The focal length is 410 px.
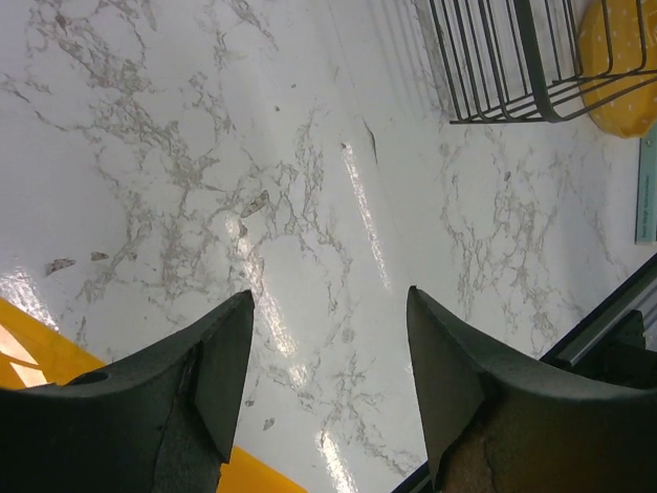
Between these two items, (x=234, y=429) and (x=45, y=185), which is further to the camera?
(x=45, y=185)

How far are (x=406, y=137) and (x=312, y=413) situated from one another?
0.25m

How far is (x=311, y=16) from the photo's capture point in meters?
0.31

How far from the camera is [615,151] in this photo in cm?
54.4

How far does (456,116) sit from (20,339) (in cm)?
38.1

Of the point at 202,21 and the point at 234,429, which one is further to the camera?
the point at 202,21

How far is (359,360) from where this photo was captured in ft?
1.17

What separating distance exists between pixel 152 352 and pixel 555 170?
1.664 ft

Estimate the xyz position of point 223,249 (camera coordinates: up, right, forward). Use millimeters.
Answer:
(-2, -73, 288)

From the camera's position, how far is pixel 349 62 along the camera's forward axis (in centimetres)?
32.7

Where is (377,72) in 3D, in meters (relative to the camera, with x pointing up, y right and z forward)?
(0.145, 0.041, 0.342)

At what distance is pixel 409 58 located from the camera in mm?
357

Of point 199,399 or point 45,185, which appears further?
point 45,185

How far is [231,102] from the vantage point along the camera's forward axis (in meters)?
0.28

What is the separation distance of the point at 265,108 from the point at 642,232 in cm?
58.2

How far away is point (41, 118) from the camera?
23.0 cm

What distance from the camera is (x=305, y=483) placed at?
33.6cm
